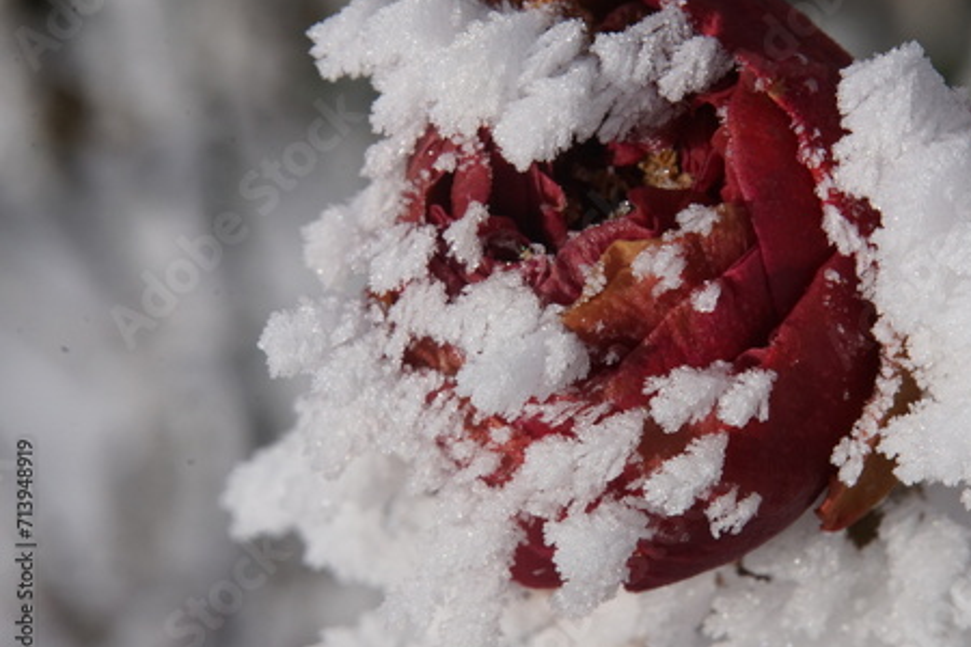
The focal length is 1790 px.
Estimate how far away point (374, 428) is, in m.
0.14
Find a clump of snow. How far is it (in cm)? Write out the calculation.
Location: (523, 76)
Edges: (316, 50), (726, 72)
Size in pixels = sqrt((726 - 316)^2 + (72 - 50)^2) = 411 px
Actual size: about 3.0 cm
Distance = focal length * actual size / size in pixels = 1790 * 3.0 / 411 = 13.1 cm
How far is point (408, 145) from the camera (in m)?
0.14
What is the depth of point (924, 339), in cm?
12.5
